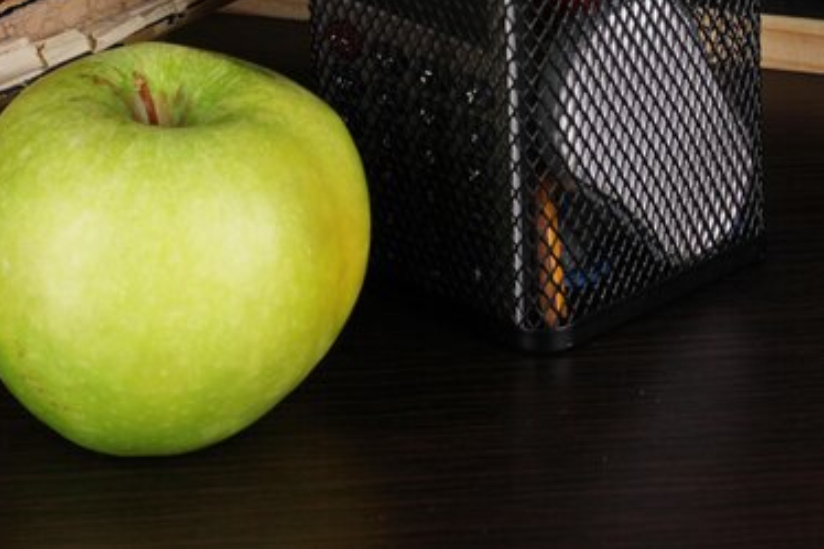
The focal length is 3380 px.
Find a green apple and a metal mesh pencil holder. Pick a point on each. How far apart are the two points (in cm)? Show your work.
Green apple: pixel (159, 245), depth ≈ 64.4 cm
Metal mesh pencil holder: pixel (545, 73), depth ≈ 69.1 cm
Difference in the image plane ≈ 8.2 cm
Depth difference = 69.1 - 64.4 = 4.7 cm
Total distance = √(difference in the image plane² + depth difference²) = √(8.2² + 4.7²) = 9.5 cm
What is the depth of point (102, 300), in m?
0.645
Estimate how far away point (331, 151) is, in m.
0.673
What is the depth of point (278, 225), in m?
0.652
